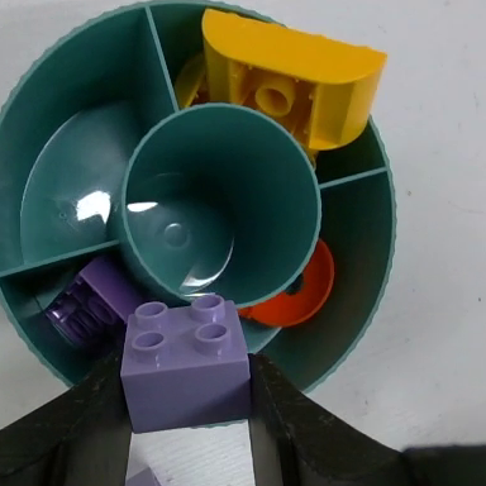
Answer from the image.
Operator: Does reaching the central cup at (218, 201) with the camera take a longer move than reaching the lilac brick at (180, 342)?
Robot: yes
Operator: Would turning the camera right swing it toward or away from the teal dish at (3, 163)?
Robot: away from
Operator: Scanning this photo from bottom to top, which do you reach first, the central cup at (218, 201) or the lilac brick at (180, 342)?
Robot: the lilac brick
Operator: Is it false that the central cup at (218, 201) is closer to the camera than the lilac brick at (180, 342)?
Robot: yes
